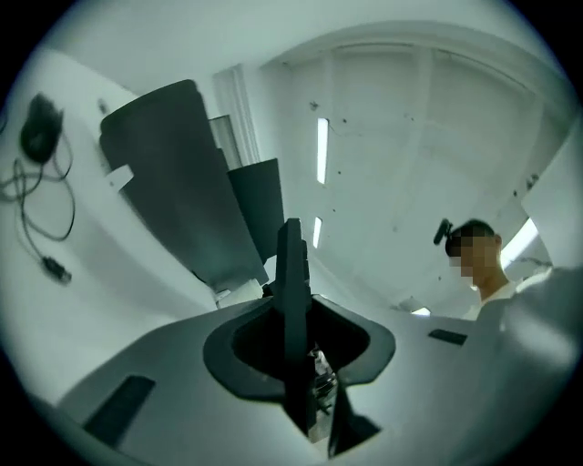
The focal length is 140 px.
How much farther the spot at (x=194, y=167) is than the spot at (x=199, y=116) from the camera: 0.2 feet.
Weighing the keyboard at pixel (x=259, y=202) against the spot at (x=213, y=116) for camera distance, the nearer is the keyboard at pixel (x=259, y=202).
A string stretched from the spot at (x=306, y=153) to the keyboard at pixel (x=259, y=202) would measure 11.7 feet.
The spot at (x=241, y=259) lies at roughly 1.6 feet from the camera.
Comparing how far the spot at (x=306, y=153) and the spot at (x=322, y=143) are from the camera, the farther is the spot at (x=306, y=153).
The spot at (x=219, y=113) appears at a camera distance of 7.3 feet.
